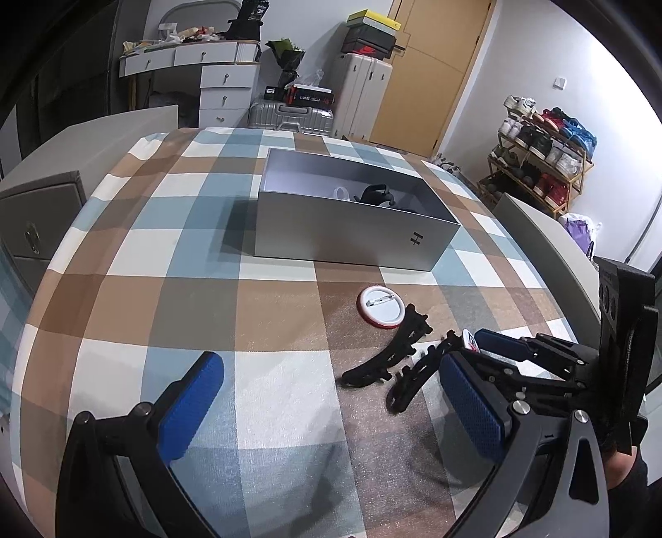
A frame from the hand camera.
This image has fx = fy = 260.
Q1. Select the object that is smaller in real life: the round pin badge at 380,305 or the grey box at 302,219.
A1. round pin badge

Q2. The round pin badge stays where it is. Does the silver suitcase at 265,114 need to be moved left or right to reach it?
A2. right

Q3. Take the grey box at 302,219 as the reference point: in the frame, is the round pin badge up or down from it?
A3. down

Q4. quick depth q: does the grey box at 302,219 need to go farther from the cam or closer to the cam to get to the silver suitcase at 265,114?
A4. farther

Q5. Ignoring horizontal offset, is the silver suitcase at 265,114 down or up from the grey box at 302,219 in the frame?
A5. up

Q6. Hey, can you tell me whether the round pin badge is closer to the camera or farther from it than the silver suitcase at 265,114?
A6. closer

